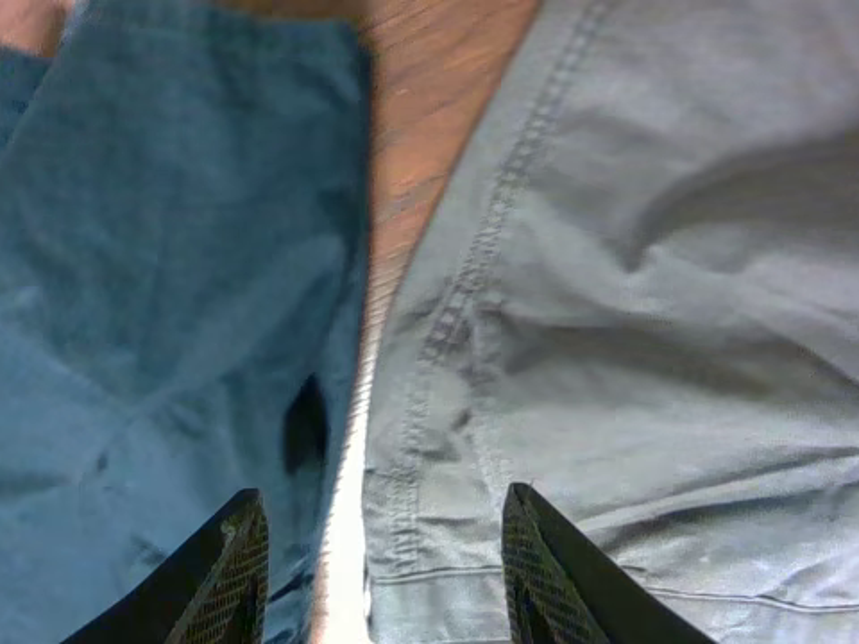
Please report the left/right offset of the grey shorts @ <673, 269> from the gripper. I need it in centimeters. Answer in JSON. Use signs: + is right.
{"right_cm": 11.7}
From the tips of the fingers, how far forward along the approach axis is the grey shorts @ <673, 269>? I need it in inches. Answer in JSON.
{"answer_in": 5.9}
